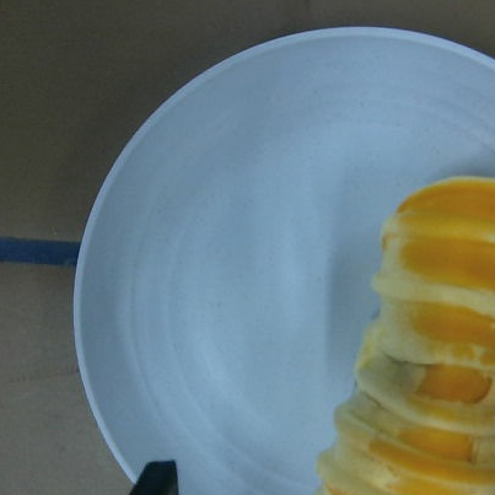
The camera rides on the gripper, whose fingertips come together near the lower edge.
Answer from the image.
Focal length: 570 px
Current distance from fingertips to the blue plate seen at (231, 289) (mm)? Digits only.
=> 91
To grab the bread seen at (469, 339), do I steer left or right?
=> right
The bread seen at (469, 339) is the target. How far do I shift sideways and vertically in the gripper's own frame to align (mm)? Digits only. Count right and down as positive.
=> [36, -35]
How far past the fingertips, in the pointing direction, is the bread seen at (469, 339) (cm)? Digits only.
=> 1.1
